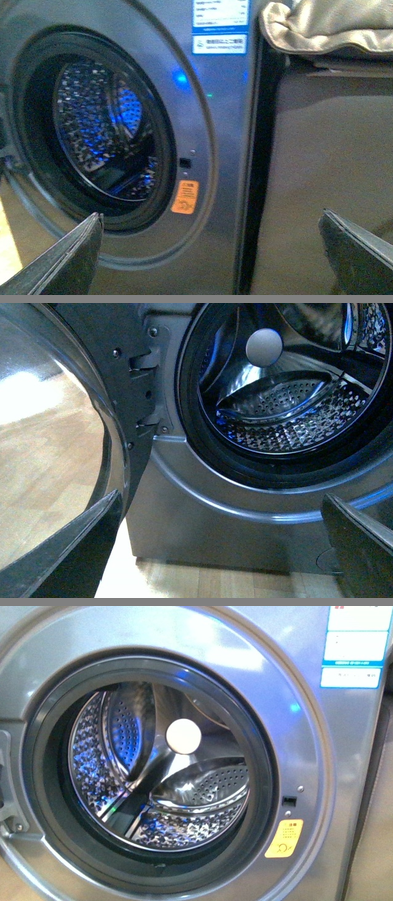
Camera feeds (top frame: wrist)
Give the distance from the end effector fingertips to the orange sticker at pixel [185, 196]. No need to be exact. Tell me briefly.
Answer: Around 31 cm to the orange sticker at pixel [185, 196].
